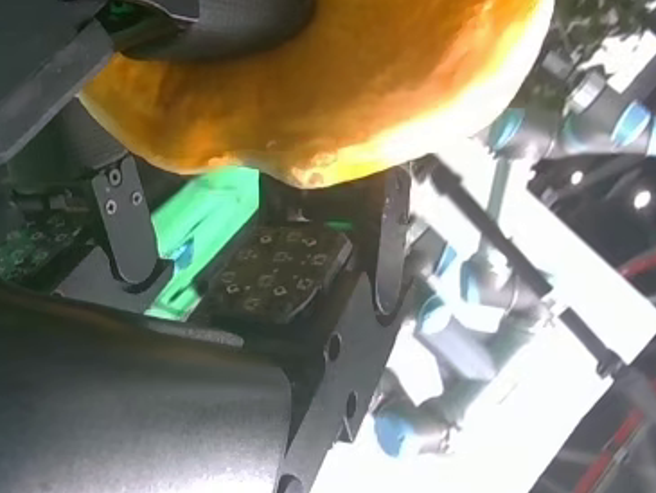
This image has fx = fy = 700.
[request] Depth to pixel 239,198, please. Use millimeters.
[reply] Roughly 1014 millimeters.
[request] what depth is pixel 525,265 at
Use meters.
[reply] Around 0.940 meters.
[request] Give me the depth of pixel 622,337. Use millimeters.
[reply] 1949 millimeters.
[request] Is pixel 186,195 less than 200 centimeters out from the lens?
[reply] yes
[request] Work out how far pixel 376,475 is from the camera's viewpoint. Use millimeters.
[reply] Roughly 1925 millimeters.
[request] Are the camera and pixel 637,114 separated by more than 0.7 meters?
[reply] yes
